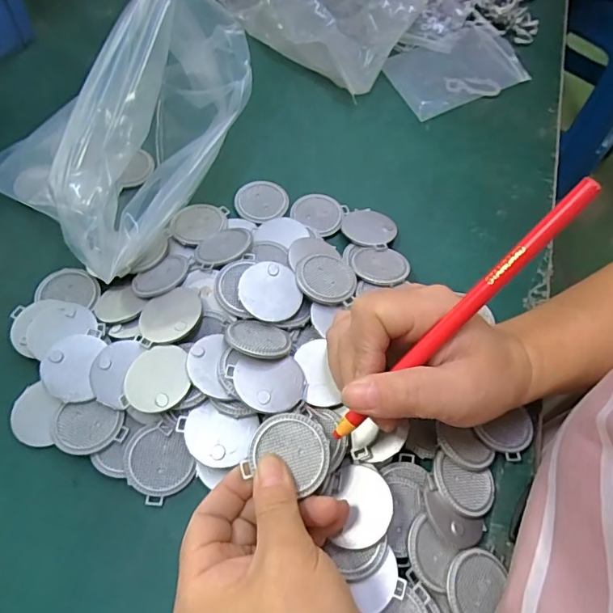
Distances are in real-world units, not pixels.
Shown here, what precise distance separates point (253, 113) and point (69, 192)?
7.83 inches

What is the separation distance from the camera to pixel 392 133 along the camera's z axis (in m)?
0.409

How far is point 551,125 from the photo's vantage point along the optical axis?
0.420 m

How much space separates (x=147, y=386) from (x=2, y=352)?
11.0 cm

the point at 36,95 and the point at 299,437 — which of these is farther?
the point at 36,95

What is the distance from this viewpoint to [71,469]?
0.267 m

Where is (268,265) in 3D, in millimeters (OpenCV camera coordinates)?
(-25, -26, 303)

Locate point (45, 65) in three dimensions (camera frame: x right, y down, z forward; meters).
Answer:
(-0.234, -0.217, 0.420)

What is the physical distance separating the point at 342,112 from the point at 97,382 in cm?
30.0

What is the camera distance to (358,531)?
23.9 centimetres

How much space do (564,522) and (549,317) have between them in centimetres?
11.3

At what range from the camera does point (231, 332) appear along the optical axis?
0.277m

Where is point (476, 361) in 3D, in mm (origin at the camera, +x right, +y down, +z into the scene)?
(80, 26, 220)

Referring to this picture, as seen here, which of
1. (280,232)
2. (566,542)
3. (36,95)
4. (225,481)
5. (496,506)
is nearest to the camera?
(566,542)

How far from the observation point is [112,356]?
282 mm

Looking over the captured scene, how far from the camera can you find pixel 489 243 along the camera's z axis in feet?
1.173

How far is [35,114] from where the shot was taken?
15.54 inches

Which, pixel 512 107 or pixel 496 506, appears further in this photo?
pixel 512 107

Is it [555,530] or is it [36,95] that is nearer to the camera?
[555,530]

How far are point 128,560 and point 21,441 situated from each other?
0.307 feet

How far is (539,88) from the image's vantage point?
43.6 cm

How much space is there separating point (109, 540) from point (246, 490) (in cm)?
8.7

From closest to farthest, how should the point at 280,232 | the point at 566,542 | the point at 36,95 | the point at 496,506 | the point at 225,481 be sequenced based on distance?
1. the point at 566,542
2. the point at 225,481
3. the point at 496,506
4. the point at 280,232
5. the point at 36,95
